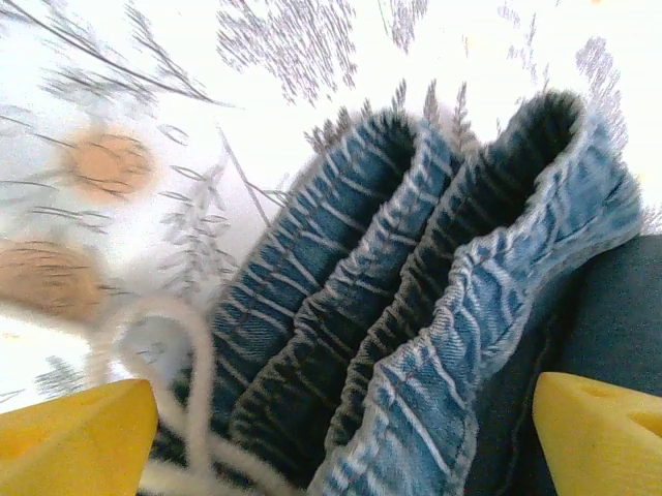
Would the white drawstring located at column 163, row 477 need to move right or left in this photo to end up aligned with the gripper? right
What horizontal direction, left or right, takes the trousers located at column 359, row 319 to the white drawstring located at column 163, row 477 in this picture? left
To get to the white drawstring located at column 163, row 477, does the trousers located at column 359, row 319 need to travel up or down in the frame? down
